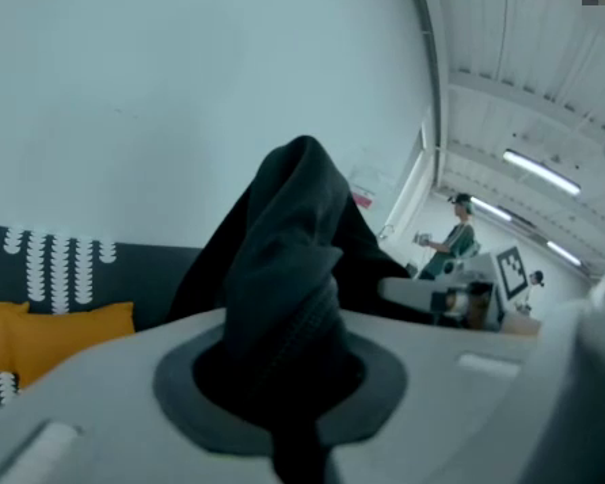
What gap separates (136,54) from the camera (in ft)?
0.904

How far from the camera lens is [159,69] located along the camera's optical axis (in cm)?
34.5

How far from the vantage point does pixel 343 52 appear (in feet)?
2.640

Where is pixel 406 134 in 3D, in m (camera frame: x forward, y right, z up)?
(1.906, 1.132, 1.063)

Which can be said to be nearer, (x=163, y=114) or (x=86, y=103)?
(x=86, y=103)

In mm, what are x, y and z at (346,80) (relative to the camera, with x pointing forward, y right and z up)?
(933, 287, 878)

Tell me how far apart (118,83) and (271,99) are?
555 millimetres

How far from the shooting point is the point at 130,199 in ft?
1.614

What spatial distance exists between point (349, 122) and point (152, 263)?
1.279 m

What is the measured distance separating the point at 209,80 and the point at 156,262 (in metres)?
0.676

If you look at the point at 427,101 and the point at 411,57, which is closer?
the point at 411,57

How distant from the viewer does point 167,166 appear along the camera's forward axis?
1.731 feet

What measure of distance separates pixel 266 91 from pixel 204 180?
42.8cm

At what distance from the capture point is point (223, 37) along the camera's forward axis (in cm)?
40.8

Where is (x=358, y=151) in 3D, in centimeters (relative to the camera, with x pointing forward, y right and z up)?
(135.6, 41.6, 62.3)

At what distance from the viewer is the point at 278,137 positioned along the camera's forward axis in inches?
31.86

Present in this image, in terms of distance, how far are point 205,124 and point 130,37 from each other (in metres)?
0.349

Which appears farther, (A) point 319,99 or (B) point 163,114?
(A) point 319,99

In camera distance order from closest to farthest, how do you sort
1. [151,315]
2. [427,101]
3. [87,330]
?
1. [87,330]
2. [151,315]
3. [427,101]

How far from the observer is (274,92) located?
668mm

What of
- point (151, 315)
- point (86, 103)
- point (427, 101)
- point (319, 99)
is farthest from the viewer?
point (427, 101)

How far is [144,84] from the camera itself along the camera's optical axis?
0.341 meters

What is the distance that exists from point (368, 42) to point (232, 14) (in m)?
0.957
